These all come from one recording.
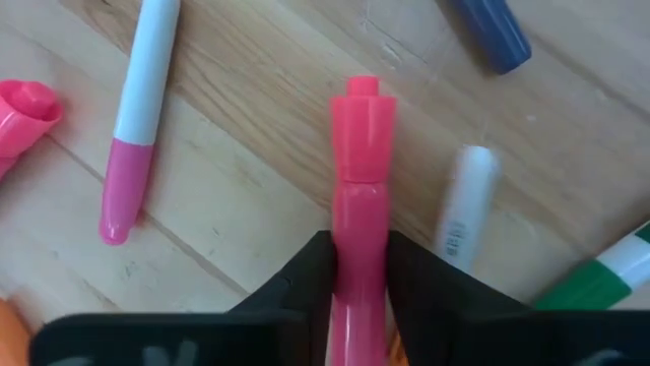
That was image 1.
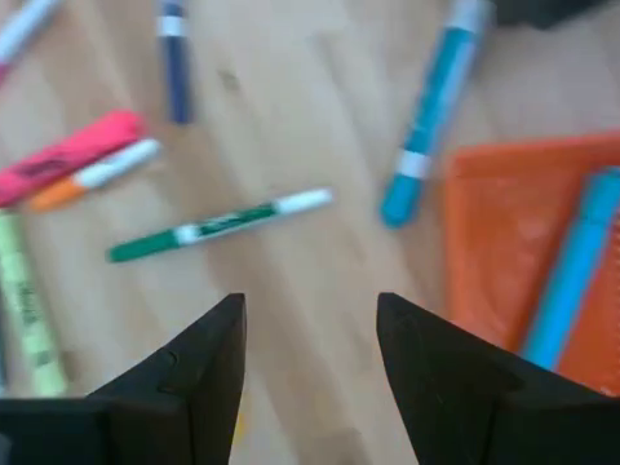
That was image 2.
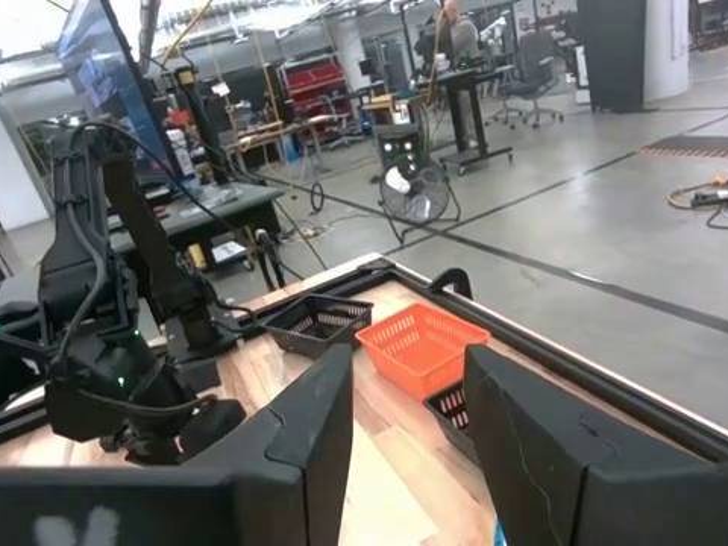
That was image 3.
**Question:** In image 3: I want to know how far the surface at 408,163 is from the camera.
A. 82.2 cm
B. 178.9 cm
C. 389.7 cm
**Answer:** C

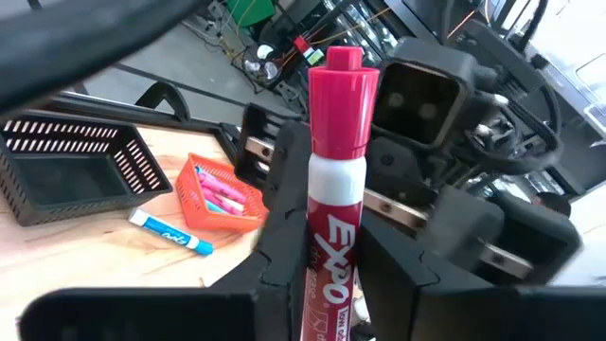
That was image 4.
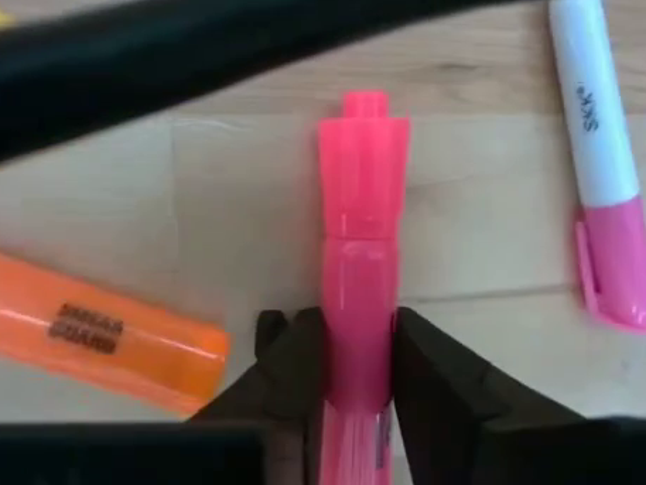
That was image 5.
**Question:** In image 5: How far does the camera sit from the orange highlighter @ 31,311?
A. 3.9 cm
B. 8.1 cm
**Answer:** B

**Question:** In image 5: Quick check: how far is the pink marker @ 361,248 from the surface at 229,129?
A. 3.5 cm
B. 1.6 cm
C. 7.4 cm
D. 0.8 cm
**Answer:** A

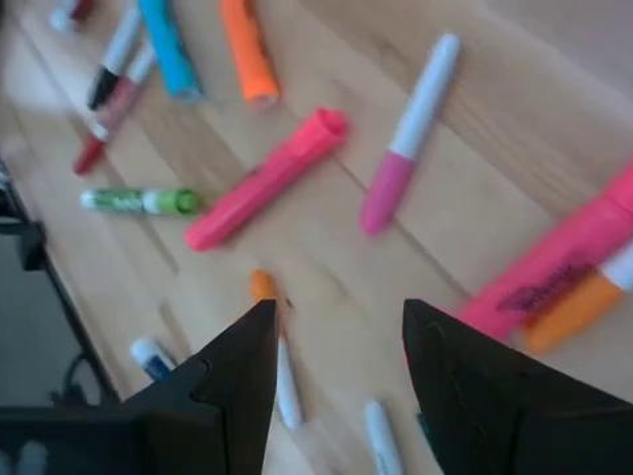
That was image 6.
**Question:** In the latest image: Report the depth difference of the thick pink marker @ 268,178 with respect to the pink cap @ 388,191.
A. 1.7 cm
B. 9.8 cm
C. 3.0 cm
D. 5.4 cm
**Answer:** C

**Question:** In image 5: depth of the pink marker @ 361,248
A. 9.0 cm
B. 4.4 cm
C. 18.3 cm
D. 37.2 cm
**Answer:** A

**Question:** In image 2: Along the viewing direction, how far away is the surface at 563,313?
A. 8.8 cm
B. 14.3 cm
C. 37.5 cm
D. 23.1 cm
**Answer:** D

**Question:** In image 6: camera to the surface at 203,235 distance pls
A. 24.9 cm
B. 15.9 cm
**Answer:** A

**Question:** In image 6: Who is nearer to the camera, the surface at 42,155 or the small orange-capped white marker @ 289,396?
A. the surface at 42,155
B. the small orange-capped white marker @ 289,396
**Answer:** B

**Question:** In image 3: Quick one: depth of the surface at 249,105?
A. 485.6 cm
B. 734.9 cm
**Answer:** A

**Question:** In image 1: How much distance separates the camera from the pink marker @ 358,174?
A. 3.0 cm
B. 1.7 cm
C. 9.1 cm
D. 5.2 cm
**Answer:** C

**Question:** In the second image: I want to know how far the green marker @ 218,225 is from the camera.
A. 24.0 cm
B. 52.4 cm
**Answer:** A

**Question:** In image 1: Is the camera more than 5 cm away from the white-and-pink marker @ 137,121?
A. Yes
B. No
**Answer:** A

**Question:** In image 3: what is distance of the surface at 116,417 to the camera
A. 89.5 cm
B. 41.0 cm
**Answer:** B

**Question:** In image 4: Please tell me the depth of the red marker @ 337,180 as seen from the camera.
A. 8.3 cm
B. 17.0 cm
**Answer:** A

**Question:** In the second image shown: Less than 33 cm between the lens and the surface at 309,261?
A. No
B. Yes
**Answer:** B

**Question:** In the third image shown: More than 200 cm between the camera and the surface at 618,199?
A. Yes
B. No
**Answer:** A

